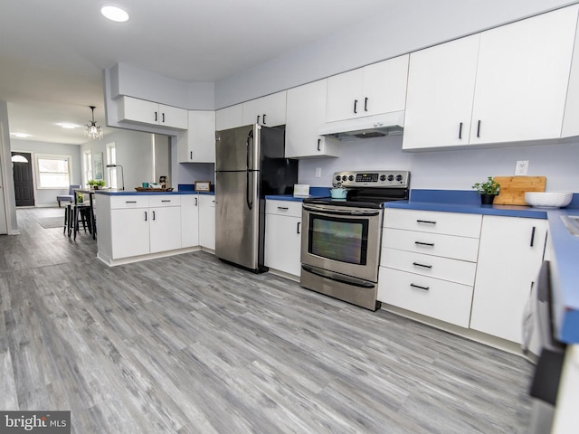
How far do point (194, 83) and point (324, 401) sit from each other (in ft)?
13.4

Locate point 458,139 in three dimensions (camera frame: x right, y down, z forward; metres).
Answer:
(1.22, -0.56, 2.04)

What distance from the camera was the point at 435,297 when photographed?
196 centimetres

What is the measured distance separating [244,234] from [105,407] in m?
2.05

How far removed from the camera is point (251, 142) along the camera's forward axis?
298 centimetres

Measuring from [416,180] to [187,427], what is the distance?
2355 millimetres

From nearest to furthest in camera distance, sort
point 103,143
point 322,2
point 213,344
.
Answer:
point 213,344
point 322,2
point 103,143

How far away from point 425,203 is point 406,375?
1.23 meters

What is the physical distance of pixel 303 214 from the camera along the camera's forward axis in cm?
267

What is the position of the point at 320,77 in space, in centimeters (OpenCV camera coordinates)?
(31, -138, 279)

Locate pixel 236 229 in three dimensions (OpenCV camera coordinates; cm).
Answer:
(-61, 14, 326)

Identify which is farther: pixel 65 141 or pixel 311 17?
pixel 65 141

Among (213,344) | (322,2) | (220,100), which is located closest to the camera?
(213,344)

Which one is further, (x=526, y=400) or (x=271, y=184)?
(x=271, y=184)

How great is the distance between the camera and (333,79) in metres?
2.69

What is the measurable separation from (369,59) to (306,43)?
784 mm

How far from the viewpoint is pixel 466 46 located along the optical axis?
1.96 metres

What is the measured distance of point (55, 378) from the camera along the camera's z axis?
142 cm

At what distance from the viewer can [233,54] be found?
3.13 m

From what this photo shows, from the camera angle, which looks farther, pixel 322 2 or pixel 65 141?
pixel 65 141

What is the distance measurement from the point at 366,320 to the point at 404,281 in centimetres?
41

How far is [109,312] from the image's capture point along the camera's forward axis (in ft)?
7.01

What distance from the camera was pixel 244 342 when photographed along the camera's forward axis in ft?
5.90
